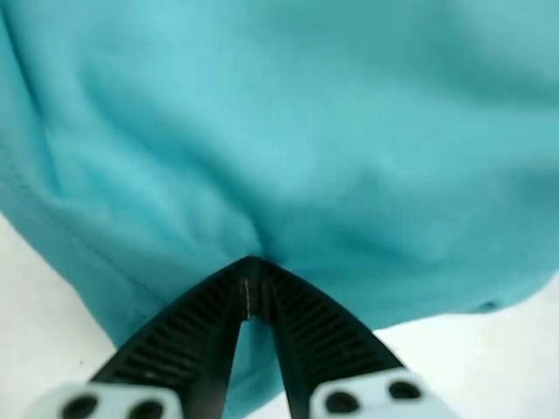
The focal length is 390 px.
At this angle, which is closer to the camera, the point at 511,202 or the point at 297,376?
the point at 297,376

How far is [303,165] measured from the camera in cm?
11.3

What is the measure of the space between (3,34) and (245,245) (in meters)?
0.091

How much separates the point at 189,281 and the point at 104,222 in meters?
0.030

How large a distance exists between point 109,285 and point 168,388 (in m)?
0.054

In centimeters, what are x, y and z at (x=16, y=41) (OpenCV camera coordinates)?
(-7.4, -4.7, 11.1)

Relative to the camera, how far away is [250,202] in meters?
0.116

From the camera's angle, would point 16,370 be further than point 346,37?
Yes

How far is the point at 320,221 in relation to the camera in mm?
116

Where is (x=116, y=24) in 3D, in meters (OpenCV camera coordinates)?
(-0.045, -0.051, 0.109)

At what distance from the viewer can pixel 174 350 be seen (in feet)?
0.289

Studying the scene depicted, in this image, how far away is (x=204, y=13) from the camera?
4.31 inches

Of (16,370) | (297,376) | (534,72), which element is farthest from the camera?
(16,370)

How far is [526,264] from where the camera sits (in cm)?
11.5

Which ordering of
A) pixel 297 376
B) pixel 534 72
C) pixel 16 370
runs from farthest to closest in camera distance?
pixel 16 370 → pixel 534 72 → pixel 297 376

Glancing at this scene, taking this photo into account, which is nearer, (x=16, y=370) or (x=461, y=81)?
(x=461, y=81)

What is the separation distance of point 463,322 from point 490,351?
15 millimetres

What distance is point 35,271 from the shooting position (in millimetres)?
122

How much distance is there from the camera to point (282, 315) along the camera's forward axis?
100 mm

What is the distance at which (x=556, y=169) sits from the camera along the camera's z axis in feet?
0.359

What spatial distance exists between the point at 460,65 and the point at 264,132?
0.058 meters

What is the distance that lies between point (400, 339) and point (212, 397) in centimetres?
6.5

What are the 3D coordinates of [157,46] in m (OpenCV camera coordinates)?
(-0.034, -0.045, 0.110)
